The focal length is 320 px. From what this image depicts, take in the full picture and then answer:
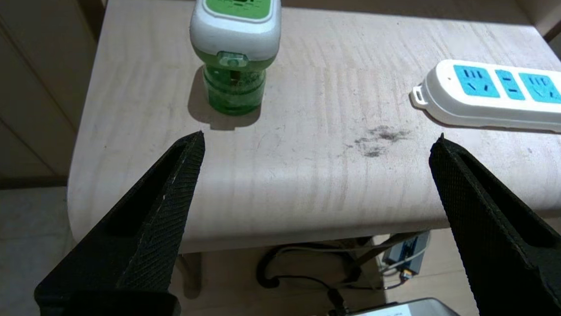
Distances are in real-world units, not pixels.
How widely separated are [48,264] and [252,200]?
3.072 ft

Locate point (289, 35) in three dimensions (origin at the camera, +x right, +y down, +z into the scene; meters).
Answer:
(0.008, -0.114, 0.296)

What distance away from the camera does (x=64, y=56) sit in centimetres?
58.1

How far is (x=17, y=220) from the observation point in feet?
3.046

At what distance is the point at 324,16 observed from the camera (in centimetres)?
31.8

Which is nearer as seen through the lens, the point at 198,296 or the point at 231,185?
the point at 231,185

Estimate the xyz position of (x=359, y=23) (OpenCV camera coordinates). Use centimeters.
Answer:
(8.1, -13.7, 32.1)

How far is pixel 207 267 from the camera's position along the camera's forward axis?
902 millimetres

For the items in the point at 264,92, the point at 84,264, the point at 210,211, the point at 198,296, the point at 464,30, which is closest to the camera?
the point at 84,264

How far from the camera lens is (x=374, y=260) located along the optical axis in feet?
3.169

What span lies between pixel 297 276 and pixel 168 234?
2.932ft

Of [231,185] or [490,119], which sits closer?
[231,185]

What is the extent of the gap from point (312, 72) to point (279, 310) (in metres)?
0.773

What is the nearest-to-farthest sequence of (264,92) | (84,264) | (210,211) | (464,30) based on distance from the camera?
1. (84,264)
2. (210,211)
3. (264,92)
4. (464,30)

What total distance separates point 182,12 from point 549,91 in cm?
33.2

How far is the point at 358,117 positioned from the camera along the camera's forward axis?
10.14 inches

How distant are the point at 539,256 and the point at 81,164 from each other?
230 mm

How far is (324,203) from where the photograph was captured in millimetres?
227

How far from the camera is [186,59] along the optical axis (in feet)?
0.858

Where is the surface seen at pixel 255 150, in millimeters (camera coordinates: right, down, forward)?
(-18, -6, 230)

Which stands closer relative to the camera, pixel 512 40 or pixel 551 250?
pixel 551 250

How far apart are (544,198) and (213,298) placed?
80.3cm

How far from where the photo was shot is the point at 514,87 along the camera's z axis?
26.1 cm
